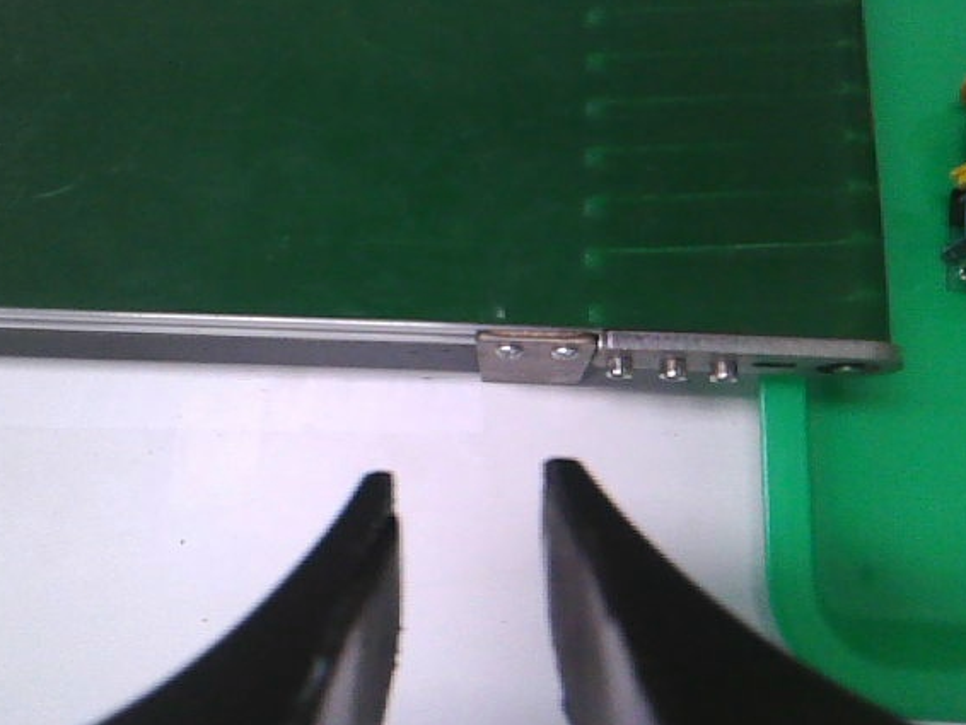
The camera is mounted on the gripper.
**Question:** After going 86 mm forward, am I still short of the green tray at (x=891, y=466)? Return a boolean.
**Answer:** True

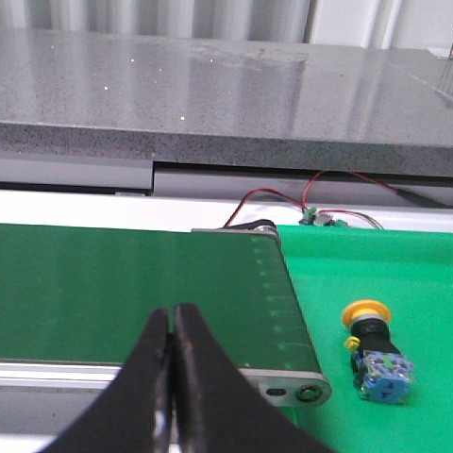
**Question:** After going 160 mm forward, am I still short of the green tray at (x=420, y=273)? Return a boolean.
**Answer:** True

